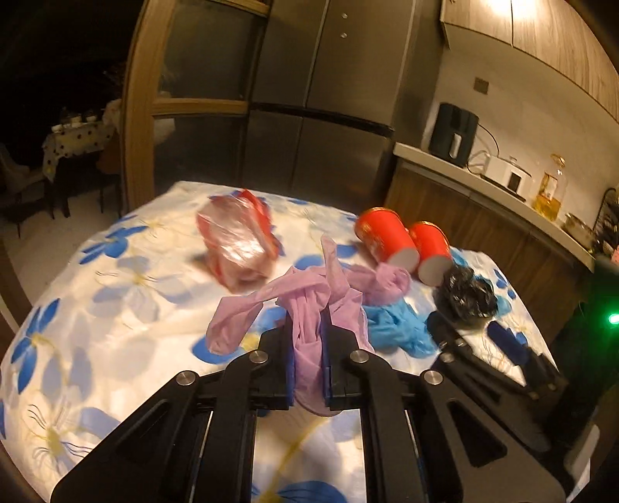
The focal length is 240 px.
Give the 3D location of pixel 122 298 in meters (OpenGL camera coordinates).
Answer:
(-0.170, -0.041, -0.167)

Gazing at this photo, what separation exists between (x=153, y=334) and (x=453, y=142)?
1234mm

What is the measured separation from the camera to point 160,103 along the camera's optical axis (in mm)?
685

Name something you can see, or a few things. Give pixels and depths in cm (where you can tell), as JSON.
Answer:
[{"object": "red-and-clear plastic bag", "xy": [236, 240]}, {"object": "wooden counter", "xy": [484, 217], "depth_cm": 71.6}, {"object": "fridge", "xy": [317, 101], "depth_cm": 79.9}, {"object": "purple glove", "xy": [306, 310], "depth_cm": 11.0}, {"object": "flowered table", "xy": [116, 302], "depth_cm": 16.1}]

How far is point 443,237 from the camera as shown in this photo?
330mm

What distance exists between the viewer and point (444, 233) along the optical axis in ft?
2.742

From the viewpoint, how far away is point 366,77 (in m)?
0.657

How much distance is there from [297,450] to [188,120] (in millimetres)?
1200

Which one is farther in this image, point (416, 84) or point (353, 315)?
point (416, 84)

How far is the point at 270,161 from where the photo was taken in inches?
41.29

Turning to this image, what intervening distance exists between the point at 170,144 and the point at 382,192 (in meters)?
0.966

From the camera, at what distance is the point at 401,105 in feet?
2.296

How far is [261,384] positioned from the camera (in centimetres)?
6.7

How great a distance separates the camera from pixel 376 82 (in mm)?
647

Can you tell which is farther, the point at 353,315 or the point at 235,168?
the point at 235,168

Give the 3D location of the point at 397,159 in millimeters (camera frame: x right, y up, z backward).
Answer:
(354, 369, -846)

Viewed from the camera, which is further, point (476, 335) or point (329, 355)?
point (476, 335)

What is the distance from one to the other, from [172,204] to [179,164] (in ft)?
2.698
